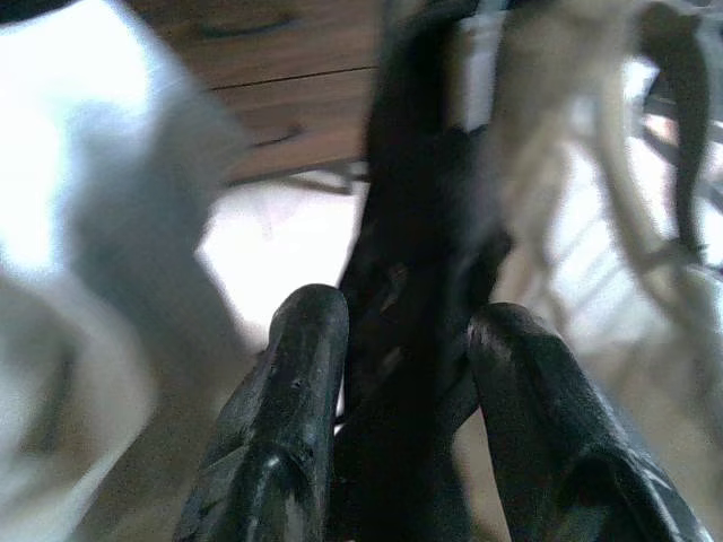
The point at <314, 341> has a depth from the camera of 2.9 inches.
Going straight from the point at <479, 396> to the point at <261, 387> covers 2.0 inches.
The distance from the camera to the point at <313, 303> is 3.3 inches.
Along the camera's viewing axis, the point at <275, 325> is 3.1 inches out.
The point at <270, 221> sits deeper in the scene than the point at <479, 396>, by 29.8 inches.
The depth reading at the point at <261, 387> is 2.6 inches.
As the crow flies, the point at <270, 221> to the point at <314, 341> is 31.6 inches.
